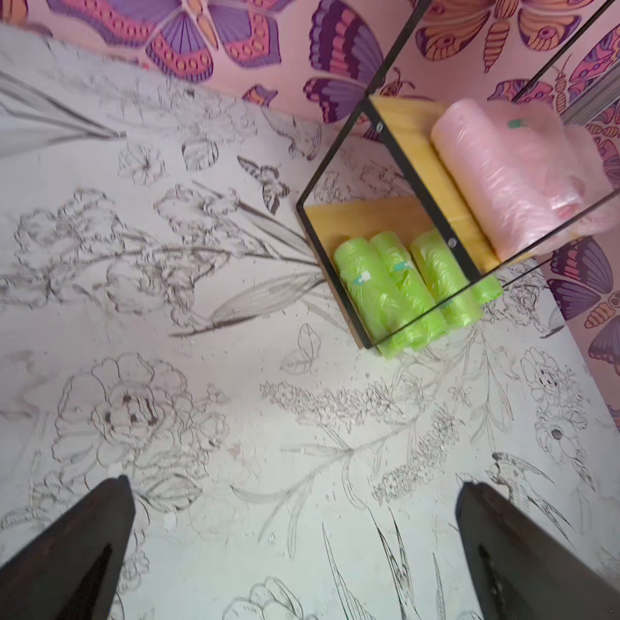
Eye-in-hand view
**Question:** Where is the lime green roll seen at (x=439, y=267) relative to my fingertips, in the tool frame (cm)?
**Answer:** Right by 19.6 cm, down by 8.7 cm, forward by 38.8 cm

